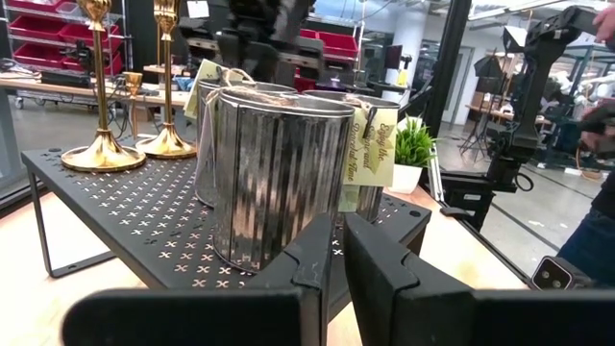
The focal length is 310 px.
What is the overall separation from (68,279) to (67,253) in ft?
0.154

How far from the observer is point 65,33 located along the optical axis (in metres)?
3.545

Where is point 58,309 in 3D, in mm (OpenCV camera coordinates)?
(-239, 127, 292)

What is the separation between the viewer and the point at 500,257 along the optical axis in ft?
1.651

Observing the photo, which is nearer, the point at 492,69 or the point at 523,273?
the point at 523,273

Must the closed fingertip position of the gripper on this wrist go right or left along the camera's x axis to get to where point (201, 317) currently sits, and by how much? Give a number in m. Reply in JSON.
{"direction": "left", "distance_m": 0.023}

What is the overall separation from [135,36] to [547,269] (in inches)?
194.93

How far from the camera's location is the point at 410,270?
6.5 centimetres

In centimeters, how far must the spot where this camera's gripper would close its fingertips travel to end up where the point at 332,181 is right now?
6.0

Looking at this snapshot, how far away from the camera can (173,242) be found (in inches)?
7.36

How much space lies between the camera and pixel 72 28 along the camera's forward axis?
140.86 inches

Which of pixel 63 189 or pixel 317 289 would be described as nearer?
pixel 317 289

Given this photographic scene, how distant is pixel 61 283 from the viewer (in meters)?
0.322

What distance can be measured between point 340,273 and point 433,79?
2.341ft

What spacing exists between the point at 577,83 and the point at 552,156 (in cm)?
98.7

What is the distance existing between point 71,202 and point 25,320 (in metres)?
0.150

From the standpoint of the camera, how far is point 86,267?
0.348 m

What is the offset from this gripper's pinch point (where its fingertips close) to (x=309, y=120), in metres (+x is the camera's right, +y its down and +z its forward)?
(-0.010, -0.045, 0.036)

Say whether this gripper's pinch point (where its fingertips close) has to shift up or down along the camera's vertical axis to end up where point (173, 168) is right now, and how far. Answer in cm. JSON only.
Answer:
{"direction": "up", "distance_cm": 2.6}

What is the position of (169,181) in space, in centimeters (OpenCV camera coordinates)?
(-12.2, 0.5, 26.9)

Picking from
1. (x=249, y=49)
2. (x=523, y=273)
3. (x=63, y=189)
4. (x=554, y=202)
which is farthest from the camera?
(x=554, y=202)

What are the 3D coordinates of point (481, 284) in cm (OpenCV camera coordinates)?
(23.5, 14.9, 42.1)

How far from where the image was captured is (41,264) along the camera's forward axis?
34.3 centimetres

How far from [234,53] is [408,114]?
0.558 m

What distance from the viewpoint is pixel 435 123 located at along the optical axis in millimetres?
787

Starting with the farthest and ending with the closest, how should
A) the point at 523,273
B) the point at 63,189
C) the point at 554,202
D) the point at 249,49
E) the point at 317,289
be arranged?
the point at 554,202 → the point at 523,273 → the point at 249,49 → the point at 63,189 → the point at 317,289
